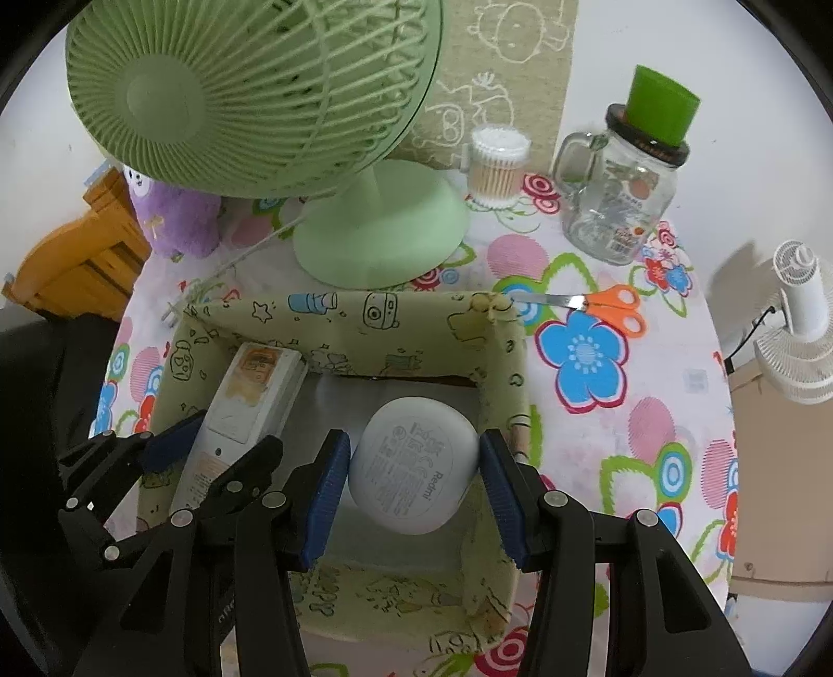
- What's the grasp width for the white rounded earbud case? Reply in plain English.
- Roughly 4.3 centimetres.
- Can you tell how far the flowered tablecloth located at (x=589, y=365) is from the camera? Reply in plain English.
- Looks like 22.5 centimetres.
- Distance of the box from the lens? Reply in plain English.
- Depth: 15.1 centimetres.
